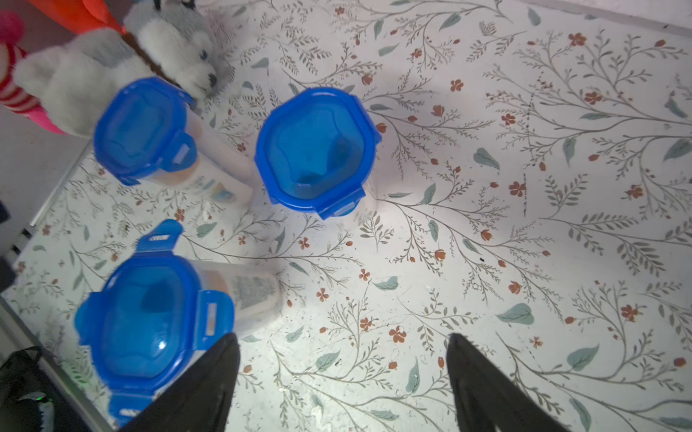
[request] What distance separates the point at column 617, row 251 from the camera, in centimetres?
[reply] 24.3cm.
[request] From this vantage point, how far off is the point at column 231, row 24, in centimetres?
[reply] 41.6cm.
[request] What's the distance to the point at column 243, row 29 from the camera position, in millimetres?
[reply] 408mm.
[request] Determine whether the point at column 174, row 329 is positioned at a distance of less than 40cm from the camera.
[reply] Yes.
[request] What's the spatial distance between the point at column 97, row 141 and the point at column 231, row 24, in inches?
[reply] 12.7in.
